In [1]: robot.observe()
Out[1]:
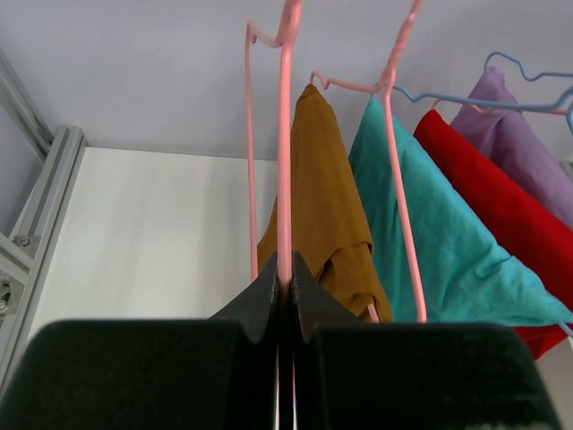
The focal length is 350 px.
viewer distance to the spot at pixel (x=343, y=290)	10.3 in
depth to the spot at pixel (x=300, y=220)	13.8 in
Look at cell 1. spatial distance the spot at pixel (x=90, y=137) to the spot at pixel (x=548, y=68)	32.5 in
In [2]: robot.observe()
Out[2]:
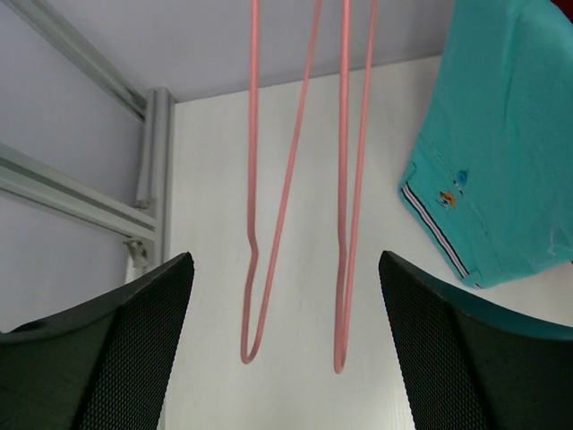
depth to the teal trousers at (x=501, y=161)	12.8 in
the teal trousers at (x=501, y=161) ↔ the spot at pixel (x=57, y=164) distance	22.8 in
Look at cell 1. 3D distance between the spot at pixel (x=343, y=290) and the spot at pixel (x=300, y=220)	4.2 in
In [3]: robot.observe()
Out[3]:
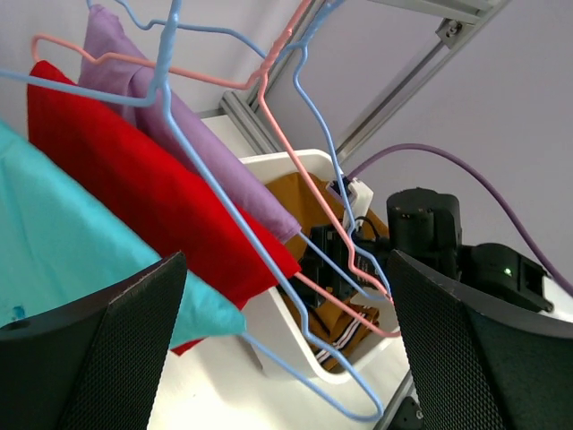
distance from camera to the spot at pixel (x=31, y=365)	2.4 in
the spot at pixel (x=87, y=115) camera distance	11.9 in
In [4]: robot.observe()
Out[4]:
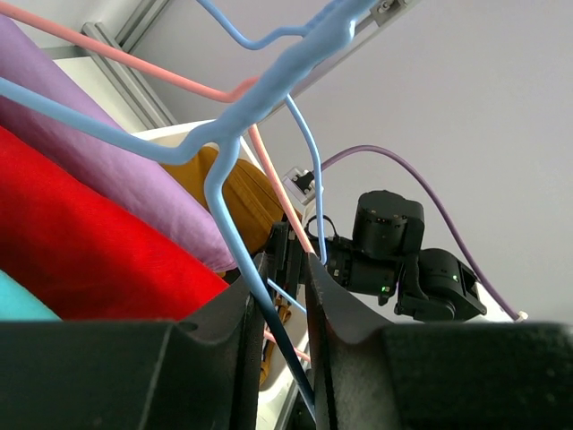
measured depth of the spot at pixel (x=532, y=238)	25.4 in
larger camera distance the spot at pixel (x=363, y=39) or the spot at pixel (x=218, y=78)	The spot at pixel (x=218, y=78)
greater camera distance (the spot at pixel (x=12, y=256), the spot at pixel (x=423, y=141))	The spot at pixel (x=423, y=141)
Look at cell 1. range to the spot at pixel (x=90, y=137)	26.5 in
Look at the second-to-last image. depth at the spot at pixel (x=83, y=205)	9.6 in
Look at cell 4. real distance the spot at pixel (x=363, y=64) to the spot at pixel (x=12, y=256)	22.7 in
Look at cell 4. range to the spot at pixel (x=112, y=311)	8.3 in
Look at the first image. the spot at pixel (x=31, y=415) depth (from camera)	1.2 in
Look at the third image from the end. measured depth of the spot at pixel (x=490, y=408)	2.8 in
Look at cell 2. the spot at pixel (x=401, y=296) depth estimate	4.9 in
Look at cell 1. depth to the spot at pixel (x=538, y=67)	22.5 in
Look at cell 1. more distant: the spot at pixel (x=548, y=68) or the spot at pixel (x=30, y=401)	The spot at pixel (x=548, y=68)
